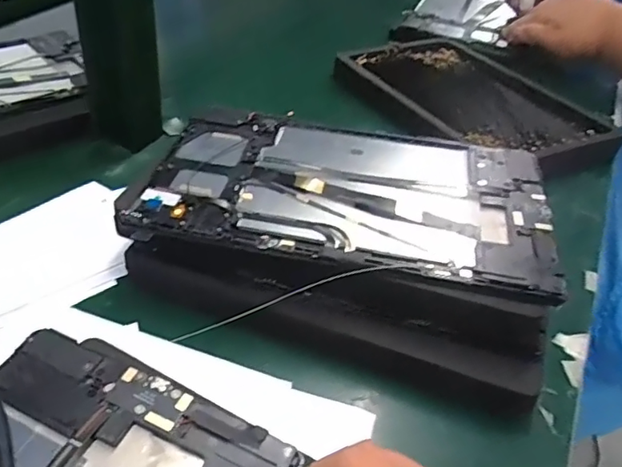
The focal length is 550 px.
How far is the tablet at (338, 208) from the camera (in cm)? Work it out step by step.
Edges: (120, 196), (560, 264)
Real size ≈ 28.0 cm
Size in pixels = √((560 - 120)² + (264 - 196)²) = 445 px
Distance from the camera = focal length × real size / size in pixels = 550 × 28.0 / 445 = 34.6 cm
